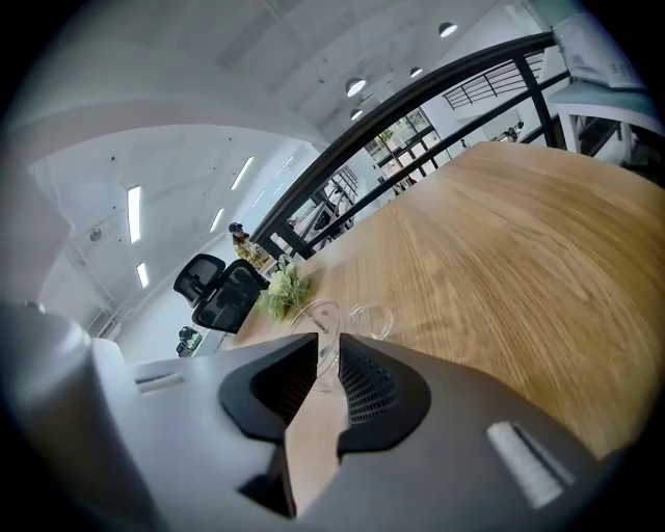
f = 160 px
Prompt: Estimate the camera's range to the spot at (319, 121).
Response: The spot at (319, 121) is at a depth of 4649 millimeters.

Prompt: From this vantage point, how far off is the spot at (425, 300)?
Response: The camera is separated from the spot at (425, 300) by 176 millimeters.

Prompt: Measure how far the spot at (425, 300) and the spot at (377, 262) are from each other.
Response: The spot at (425, 300) and the spot at (377, 262) sit about 139 millimeters from each other.

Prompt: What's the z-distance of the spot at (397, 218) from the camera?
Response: The estimated depth of the spot at (397, 218) from the camera is 364 millimeters.

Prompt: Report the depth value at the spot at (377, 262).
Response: The distance from the camera to the spot at (377, 262) is 304 millimeters.

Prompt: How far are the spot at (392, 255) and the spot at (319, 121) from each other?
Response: From the spot at (392, 255) to the spot at (319, 121) it is 6771 millimeters.

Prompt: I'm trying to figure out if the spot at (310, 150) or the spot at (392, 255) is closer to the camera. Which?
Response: Depth-wise, of the spot at (310, 150) and the spot at (392, 255), the nearer is the spot at (392, 255).

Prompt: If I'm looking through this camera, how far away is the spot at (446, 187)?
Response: The distance between the camera and the spot at (446, 187) comes out to 296 millimeters.

